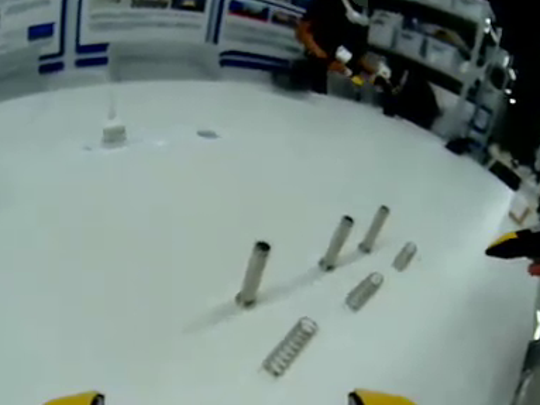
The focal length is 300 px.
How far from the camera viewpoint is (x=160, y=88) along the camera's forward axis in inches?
33.31

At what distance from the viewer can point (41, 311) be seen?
16.3 centimetres

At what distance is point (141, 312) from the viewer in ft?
0.63

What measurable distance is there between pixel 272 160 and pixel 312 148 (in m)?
0.14

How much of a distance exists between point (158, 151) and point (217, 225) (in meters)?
0.20

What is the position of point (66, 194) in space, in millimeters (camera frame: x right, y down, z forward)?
(-232, -19, 291)

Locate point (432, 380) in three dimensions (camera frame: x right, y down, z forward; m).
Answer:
(0.150, 0.142, 0.199)

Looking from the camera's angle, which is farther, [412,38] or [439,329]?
[412,38]

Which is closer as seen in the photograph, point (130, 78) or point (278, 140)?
point (278, 140)

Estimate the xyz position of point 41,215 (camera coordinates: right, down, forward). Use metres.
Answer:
(-0.238, 0.003, 0.250)

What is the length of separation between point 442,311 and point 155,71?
107.0 centimetres

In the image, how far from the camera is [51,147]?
384mm

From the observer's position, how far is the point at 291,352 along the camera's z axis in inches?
7.68

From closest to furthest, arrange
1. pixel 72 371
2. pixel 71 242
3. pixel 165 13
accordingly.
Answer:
1. pixel 72 371
2. pixel 71 242
3. pixel 165 13

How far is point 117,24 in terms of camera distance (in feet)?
5.17

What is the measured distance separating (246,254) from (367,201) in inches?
10.09

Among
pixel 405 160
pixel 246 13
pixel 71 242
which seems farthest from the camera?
pixel 246 13

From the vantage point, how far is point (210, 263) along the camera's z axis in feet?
0.84

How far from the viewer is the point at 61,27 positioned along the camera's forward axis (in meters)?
1.33

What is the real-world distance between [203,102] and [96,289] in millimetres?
643

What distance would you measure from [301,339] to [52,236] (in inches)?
9.62

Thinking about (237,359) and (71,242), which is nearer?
(237,359)

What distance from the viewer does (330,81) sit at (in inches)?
59.45
